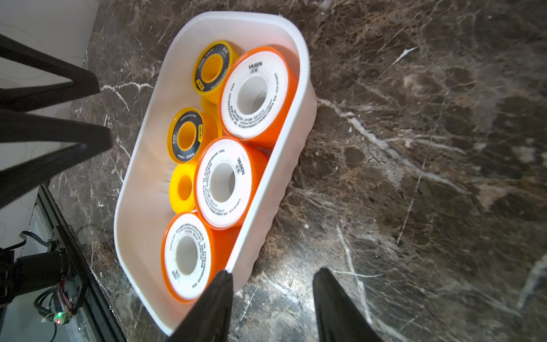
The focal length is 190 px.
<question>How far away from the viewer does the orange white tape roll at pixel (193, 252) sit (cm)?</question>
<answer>17.7 cm from the camera.</answer>
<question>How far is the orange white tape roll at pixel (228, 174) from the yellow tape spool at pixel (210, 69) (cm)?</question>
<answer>Approximately 10.8 cm.</answer>
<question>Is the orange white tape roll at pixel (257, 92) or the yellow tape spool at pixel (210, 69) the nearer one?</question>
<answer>The orange white tape roll, I think.</answer>
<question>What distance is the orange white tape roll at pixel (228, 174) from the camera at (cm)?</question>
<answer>Maybe 17.0 cm.</answer>
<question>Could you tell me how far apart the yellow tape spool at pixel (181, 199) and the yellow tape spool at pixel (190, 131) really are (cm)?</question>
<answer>Approximately 7.4 cm.</answer>
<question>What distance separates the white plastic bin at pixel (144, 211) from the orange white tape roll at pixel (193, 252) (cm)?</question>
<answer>Close to 9.5 cm.</answer>
